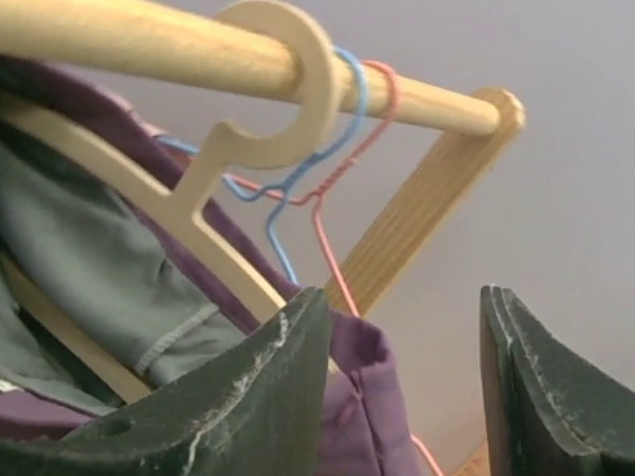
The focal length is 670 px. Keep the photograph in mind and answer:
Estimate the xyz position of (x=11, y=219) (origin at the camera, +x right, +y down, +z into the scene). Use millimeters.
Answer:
(-160, -11, 391)

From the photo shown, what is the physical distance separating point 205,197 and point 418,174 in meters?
0.254

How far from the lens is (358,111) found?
0.351m

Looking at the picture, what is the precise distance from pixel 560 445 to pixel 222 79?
249 mm

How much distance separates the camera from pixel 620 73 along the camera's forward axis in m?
0.646

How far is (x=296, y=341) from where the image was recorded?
4.35 inches

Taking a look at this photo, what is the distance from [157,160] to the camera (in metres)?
0.373

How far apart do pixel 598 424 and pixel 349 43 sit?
612 millimetres

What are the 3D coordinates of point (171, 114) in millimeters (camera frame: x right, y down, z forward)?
(-137, -120, 679)

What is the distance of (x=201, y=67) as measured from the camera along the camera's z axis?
0.271 m

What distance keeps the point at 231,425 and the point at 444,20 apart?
0.610m

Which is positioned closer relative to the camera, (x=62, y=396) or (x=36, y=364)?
(x=62, y=396)

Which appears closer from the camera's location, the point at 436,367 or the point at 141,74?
the point at 141,74

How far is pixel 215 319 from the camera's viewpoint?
386 millimetres

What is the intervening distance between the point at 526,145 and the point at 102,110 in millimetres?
465

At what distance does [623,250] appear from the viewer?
0.763 metres

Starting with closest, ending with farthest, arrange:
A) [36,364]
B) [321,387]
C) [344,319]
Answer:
[321,387] → [344,319] → [36,364]

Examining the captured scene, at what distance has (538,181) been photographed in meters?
0.716

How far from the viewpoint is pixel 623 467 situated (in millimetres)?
41

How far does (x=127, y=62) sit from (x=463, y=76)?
469 mm

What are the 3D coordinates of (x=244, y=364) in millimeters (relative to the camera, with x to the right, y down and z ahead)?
(-10, 18, 102)

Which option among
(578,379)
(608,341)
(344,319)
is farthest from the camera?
(608,341)

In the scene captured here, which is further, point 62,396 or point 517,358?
point 62,396
